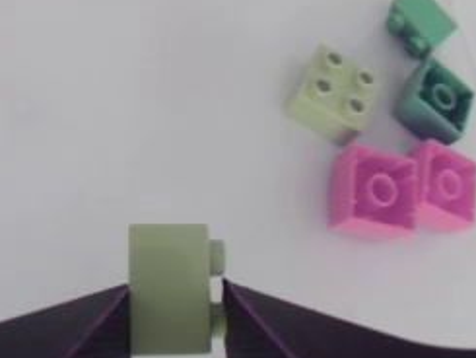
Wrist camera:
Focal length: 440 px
(1) If this image had been mistakenly mirrored left-to-right, on which side of the lime green brick located at (x=168, y=288) would the loose bricks appear, right or left?
Options: right | left
Solution: left
(2) If x increases rightward in the image, is the image x of the loose bricks minus the image x of the lime green brick located at (x=168, y=288) positive or negative?
Options: negative | positive
Solution: positive
(3) Rejecting the object shown lower in the frame, which of the loose bricks or the lime green brick located at (x=168, y=288) would be chosen?
Options: the loose bricks | the lime green brick
Solution: the loose bricks
(4) Assuming the loose bricks and the lime green brick located at (x=168, y=288) were identical in real size, which would cover more pixels, the loose bricks or the lime green brick located at (x=168, y=288)?
Options: the lime green brick | the loose bricks
Solution: the lime green brick
